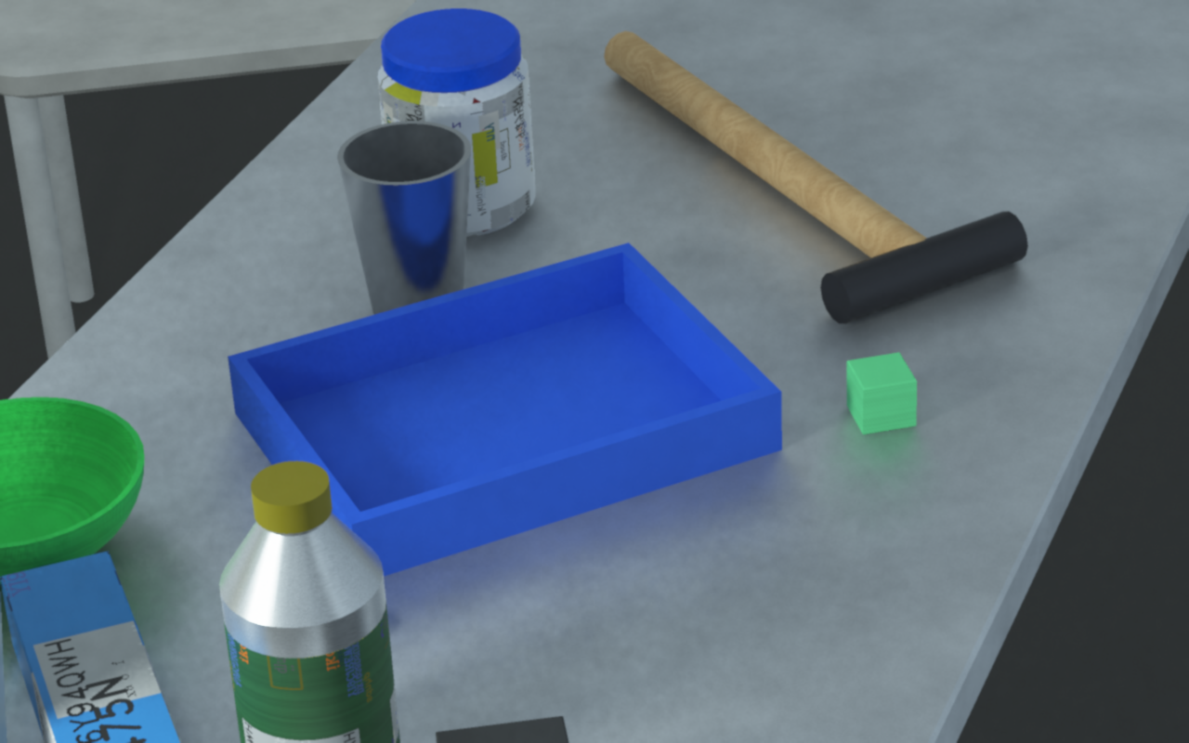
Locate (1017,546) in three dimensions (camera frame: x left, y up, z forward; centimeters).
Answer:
(-18.9, -7.8, 132.6)

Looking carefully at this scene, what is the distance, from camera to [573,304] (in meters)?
1.50

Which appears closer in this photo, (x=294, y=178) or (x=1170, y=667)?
(x=294, y=178)

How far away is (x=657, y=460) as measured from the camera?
1.37 meters

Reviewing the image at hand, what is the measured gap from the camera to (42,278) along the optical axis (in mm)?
2651

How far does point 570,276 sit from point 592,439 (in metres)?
0.11

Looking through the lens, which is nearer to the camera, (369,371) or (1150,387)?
(369,371)

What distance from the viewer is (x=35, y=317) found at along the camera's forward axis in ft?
10.11

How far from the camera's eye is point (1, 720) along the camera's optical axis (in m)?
1.19

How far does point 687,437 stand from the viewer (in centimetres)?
136.8

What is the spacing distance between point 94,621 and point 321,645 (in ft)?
0.50

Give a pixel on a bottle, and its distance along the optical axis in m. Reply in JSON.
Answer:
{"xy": [307, 620], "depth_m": 1.129}

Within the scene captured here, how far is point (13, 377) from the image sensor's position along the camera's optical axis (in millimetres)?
2984

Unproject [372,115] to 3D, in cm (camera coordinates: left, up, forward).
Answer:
(12.7, 14.7, 170.1)

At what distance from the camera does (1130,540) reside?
2.67m

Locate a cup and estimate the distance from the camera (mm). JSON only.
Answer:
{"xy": [408, 209], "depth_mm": 1456}

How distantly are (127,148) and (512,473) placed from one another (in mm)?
2134

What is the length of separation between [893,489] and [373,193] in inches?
11.68

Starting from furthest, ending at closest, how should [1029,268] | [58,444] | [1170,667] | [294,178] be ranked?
[1170,667]
[294,178]
[1029,268]
[58,444]
